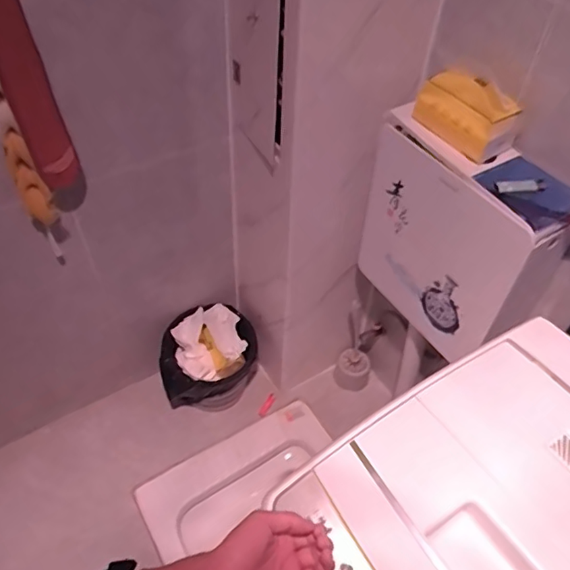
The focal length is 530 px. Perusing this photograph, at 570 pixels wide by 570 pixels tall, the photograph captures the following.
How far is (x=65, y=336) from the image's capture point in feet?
4.733

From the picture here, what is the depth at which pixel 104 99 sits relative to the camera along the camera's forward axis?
3.355 ft

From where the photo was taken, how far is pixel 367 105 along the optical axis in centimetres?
103.7

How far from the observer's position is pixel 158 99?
1.087m

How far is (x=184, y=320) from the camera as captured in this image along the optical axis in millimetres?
1565

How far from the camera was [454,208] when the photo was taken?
949mm

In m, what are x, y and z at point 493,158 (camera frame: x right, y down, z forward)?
(0.353, -0.214, 0.907)

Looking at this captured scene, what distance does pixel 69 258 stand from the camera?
1.278 meters

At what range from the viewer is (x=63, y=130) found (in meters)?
0.960

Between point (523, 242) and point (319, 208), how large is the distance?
18.88 inches

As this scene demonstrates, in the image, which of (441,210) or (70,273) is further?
(70,273)

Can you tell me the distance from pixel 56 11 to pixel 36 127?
19.0 cm

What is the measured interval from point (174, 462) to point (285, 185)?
0.911 m

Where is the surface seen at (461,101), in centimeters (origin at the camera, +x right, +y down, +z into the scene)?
(29.0, -30.2, 88.7)

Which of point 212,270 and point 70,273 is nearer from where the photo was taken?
point 70,273

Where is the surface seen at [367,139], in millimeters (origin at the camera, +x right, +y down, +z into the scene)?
(168, -296, 1097)

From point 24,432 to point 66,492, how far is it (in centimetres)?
23.2

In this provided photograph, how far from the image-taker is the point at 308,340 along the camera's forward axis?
163.7cm

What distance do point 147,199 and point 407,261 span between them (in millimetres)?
618

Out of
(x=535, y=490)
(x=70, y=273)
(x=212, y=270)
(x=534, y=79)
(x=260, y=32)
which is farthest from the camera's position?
(x=212, y=270)

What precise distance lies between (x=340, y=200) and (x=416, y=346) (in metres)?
0.423

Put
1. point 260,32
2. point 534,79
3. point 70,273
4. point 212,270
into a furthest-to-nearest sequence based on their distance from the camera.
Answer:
point 212,270 → point 70,273 → point 260,32 → point 534,79
